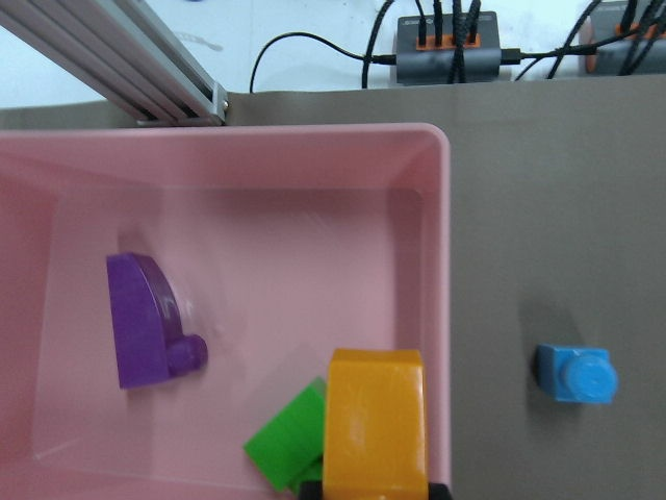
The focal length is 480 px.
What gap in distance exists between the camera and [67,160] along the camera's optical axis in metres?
0.337

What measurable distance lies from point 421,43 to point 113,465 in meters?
0.440

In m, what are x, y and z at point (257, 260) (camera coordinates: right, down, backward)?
(-0.059, 0.010, -0.367)

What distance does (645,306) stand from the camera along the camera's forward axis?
0.322 meters

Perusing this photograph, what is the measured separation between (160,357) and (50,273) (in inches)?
5.38

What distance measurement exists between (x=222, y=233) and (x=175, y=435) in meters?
0.156

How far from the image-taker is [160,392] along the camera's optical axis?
366 mm

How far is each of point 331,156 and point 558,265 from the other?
0.175m

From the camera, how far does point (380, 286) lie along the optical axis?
35.0cm

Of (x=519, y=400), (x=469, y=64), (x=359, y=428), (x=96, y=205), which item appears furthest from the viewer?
(x=469, y=64)

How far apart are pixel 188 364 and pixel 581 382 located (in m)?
0.251

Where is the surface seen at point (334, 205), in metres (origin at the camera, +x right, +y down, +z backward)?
(0.000, -0.032, -0.363)

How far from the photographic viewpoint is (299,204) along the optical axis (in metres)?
0.368

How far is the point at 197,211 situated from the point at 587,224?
28.8 cm

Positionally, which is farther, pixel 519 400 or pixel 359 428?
pixel 519 400

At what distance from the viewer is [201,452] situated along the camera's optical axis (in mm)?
355

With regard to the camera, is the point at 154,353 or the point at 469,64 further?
the point at 469,64

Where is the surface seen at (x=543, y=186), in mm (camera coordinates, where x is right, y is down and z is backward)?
(149, -44, -342)

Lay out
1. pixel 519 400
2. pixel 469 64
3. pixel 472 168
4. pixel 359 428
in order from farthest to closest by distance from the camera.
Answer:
pixel 469 64, pixel 472 168, pixel 519 400, pixel 359 428

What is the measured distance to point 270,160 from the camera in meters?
0.315

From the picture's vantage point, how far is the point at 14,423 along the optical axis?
362 millimetres

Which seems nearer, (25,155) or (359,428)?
(359,428)

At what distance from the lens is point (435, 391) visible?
25.1cm
